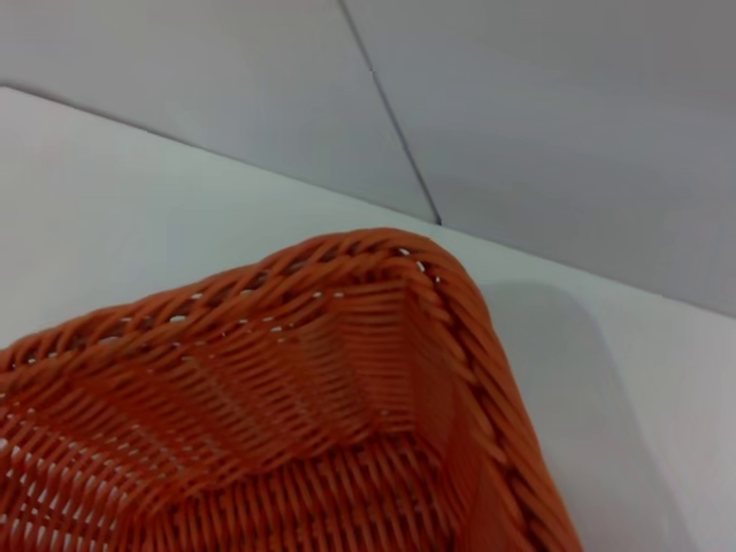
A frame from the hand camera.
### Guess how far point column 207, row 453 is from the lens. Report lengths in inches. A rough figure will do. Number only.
11

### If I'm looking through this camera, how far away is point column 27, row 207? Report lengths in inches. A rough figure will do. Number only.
17

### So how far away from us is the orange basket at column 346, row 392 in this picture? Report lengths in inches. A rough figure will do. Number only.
11

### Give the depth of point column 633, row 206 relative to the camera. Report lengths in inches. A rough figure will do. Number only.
9

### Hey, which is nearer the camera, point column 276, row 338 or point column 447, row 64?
point column 447, row 64

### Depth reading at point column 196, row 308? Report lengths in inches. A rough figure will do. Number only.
10

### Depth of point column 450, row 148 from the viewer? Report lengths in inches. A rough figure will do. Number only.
10

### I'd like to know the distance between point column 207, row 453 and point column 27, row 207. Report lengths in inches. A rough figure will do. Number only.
9

